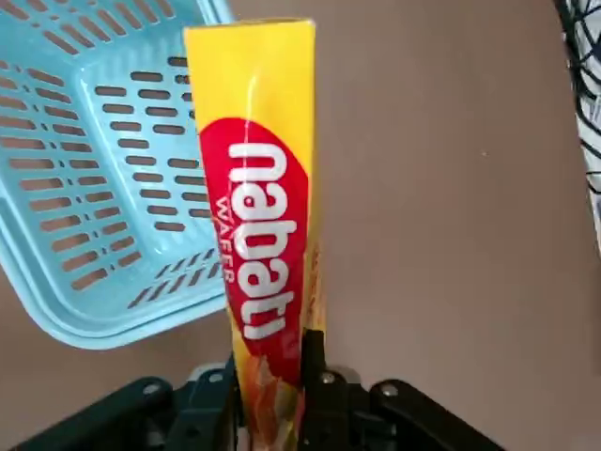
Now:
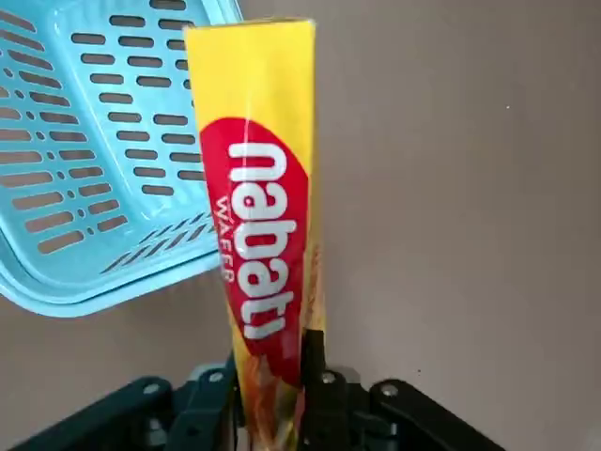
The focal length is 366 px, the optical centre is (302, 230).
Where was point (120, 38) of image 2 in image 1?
[140, 91]
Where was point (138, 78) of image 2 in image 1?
[154, 126]
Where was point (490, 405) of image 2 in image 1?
[479, 423]
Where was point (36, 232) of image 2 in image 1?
[70, 271]
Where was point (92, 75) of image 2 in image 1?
[112, 123]
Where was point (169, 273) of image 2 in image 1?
[195, 308]
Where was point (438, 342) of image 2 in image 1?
[429, 364]
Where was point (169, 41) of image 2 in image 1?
[184, 94]
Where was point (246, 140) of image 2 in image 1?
moved
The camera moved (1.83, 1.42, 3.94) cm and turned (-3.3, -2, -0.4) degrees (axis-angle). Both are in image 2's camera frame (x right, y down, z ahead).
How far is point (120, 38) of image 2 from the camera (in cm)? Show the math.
In image 1: (140, 91)
Lens distortion: small
With the camera's turn undone = (140, 91) rotated by (3.3, 2, 0.4) degrees = (152, 67)
Shift in x = 152 - 120 = 32 px
Pixels from centre = 152 - 302 = -150 px
Depth = (focal length · move right - pixels from centre · move ahead) / shift = (366 · 1.83 - (-150) · 3.94) / 32 = (669.78 - (-591)) / 32 = 1260.78 / 32 = 39.4 cm
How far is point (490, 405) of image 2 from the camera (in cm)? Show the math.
In image 1: (479, 423)
Lens distortion: small
With the camera's turn undone = (479, 423) rotated by (3.3, 2, 0.4) degrees = (488, 401)
Shift in y = 401 - 405 = -4 px, too small to triangulate
Depth ≈ 48.2 cm
